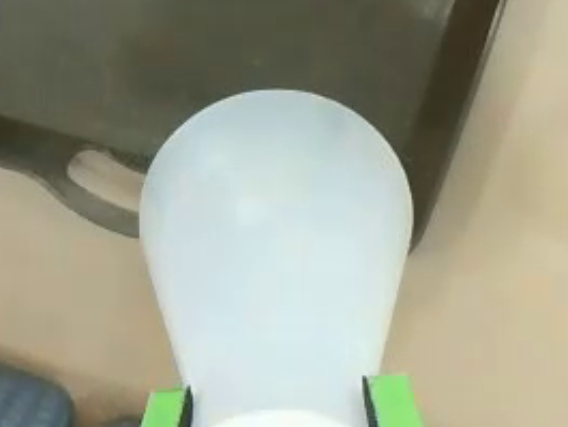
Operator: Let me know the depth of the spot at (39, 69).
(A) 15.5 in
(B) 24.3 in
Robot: A
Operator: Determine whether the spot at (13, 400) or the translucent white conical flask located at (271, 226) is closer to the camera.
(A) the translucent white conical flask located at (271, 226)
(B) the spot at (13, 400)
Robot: A
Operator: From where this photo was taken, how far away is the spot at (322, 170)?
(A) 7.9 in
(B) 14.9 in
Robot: A
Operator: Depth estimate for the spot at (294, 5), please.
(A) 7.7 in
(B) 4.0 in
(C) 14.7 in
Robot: C
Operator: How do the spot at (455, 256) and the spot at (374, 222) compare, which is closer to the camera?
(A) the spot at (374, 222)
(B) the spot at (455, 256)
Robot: A
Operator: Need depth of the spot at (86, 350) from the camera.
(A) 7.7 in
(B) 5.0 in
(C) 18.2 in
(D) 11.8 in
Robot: C
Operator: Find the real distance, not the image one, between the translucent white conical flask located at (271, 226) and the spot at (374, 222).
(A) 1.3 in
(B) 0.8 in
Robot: A
